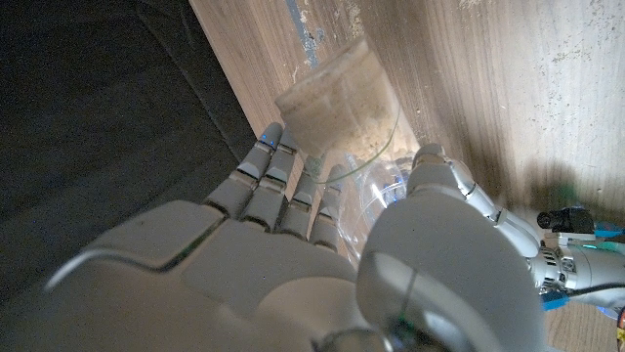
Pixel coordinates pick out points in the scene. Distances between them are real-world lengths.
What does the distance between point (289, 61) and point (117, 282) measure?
428 millimetres

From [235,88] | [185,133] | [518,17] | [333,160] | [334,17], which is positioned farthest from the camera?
[235,88]

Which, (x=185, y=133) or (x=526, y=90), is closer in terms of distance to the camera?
(x=526, y=90)

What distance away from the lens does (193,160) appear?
47.1cm

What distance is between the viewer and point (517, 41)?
22.7 centimetres

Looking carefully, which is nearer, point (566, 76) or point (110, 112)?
point (566, 76)

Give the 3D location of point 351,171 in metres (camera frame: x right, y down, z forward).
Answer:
(0.018, -0.006, 0.115)

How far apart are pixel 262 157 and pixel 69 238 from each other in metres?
0.426

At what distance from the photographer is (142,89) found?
41.6cm

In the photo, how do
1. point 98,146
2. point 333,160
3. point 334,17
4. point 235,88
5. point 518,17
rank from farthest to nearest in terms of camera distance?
point 235,88, point 98,146, point 334,17, point 518,17, point 333,160

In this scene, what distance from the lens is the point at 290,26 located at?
37.1 centimetres

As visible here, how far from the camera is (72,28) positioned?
0.355 meters

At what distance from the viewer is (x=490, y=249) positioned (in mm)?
49

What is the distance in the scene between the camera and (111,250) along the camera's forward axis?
5.0cm

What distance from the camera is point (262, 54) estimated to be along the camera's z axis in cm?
43.7

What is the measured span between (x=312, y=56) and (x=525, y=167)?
0.341 meters

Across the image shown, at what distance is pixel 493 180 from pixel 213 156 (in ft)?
1.730

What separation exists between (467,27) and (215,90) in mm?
498

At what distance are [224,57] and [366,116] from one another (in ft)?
1.730

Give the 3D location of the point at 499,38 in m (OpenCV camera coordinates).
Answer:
(0.197, -0.144, 0.233)

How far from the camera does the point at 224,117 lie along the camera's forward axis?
0.530 meters

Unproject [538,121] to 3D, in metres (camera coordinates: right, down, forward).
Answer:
(0.253, -0.065, 0.247)
